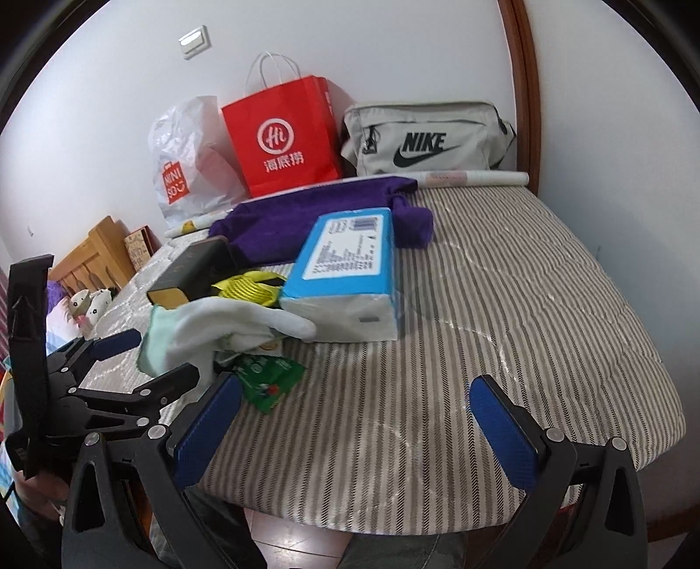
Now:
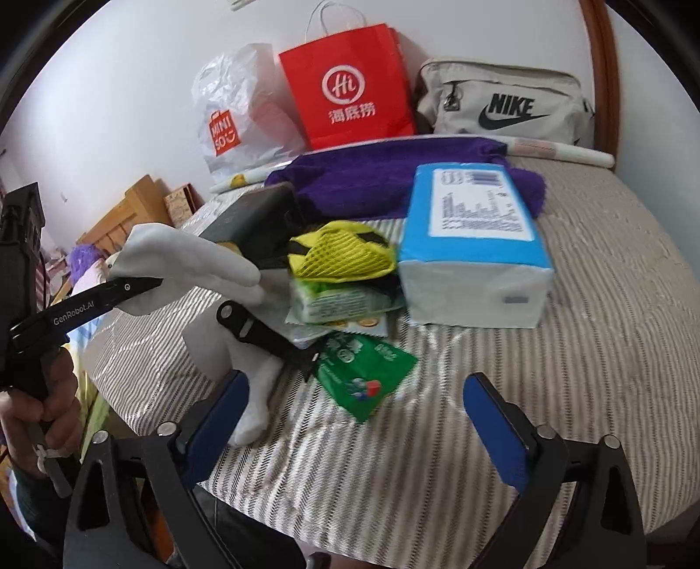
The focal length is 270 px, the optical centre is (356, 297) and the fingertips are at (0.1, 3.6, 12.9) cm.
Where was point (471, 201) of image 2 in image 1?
[342, 247]
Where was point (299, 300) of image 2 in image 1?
[218, 333]
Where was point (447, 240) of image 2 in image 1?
[315, 281]
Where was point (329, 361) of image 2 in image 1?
[244, 373]
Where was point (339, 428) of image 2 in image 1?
[250, 418]
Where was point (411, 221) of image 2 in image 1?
[295, 267]
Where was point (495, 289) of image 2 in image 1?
[350, 313]
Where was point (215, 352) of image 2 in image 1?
[170, 373]
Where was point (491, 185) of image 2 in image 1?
[366, 229]
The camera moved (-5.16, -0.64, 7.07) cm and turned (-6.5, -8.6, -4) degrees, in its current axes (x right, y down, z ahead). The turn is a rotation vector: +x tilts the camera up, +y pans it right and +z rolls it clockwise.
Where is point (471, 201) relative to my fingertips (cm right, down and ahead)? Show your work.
Match in image 1: (342, 247)
Lens distortion: too large to triangulate
Depth ≈ 16.8 cm
Right of the camera ≈ 8.1 cm
Down from the camera ≈ -6.7 cm
From the fingertips = (right, down, depth) - fingertips = (8.1, -6.7, 16.8) - (0.1, 3.6, 12.9) = (8.0, -10.3, 3.9) cm
Would the fingertips close on that exact spot? no
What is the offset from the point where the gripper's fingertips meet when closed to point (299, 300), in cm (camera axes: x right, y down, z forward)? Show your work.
Match in image 1: (218, 333)
Lens distortion: too large to triangulate
Depth ≈ 16.5 cm
Right of the camera = (x - centre x) × depth / focal length = (299 - 356) × 16.5 / 270 = -3.5 cm
Down from the camera = (y - centre y) × depth / focal length = (300 - 297) × 16.5 / 270 = 0.2 cm
From the fingertips = (right, down, depth) - fingertips = (-3.5, 0.2, 16.5) - (0.1, 3.6, 12.9) = (-3.6, -3.4, 3.6) cm
Would the fingertips close on that exact spot? no
